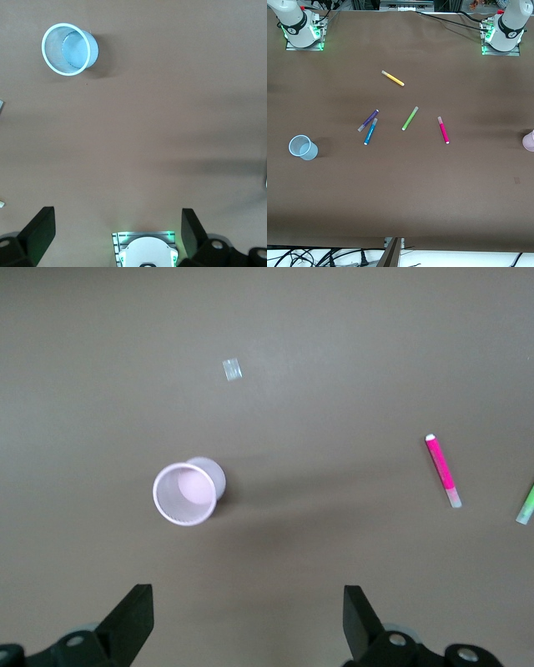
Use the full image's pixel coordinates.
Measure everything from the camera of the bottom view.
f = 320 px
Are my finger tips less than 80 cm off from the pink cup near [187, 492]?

Yes.

